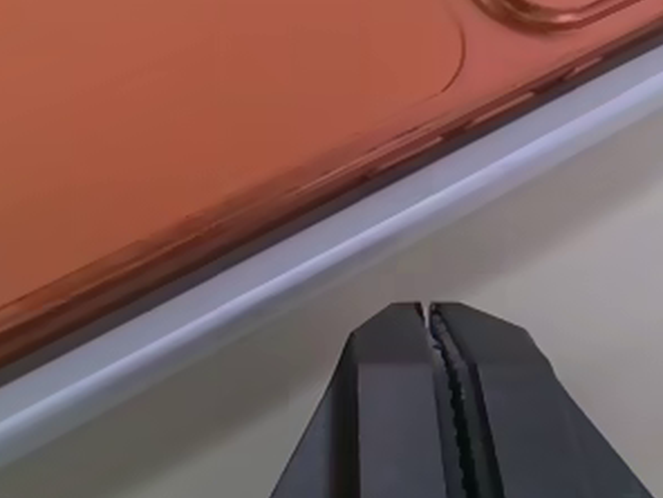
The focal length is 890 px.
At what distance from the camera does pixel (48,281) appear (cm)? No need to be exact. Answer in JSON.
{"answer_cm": 9}
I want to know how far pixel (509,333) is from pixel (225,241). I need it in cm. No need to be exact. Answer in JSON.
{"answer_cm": 3}
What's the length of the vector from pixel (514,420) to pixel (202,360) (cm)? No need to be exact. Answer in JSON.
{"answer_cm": 5}
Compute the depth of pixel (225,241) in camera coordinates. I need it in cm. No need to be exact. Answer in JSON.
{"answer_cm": 10}
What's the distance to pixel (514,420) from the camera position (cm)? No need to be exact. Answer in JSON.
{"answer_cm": 7}
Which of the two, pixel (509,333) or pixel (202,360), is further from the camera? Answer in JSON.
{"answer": "pixel (202,360)"}
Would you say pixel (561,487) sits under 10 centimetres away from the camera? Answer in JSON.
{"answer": true}
